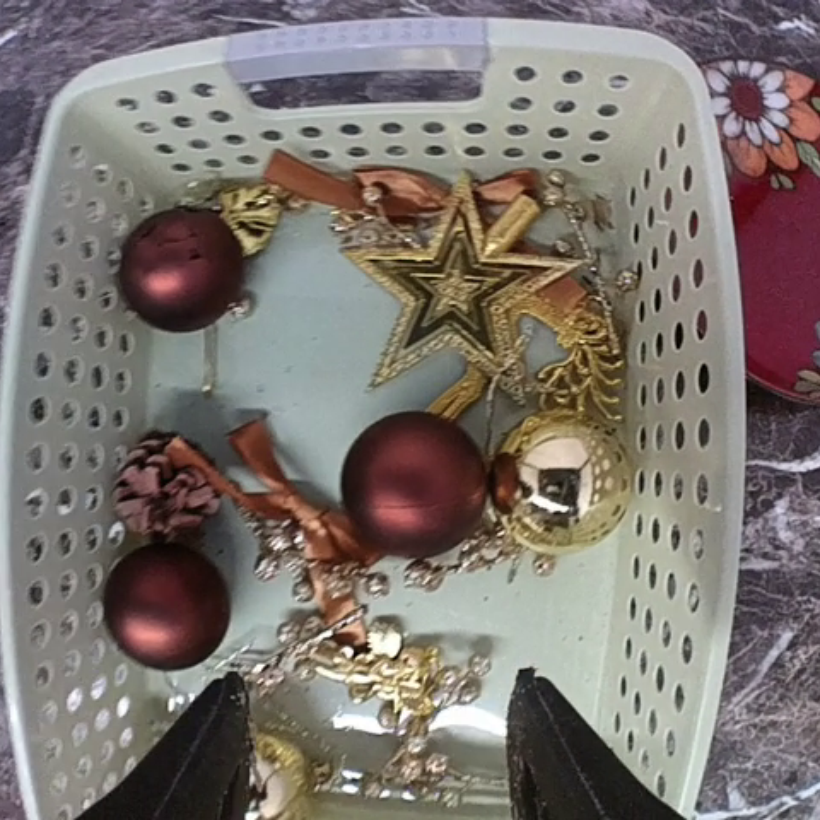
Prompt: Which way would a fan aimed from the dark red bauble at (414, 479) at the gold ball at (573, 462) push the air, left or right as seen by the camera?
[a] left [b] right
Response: [b] right

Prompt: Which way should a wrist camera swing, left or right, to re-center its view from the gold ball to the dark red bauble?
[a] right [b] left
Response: [b] left

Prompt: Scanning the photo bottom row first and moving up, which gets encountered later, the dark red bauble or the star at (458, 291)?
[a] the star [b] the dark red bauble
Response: [a] the star

